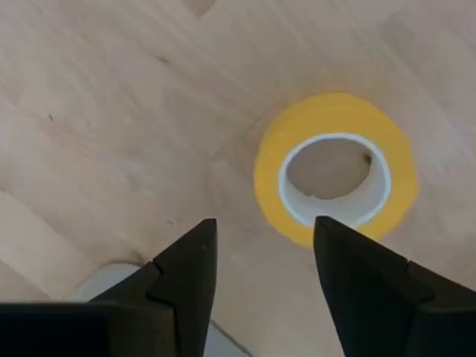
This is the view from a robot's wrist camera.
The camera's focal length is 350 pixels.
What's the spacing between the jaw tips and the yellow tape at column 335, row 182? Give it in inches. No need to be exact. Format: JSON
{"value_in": 3}
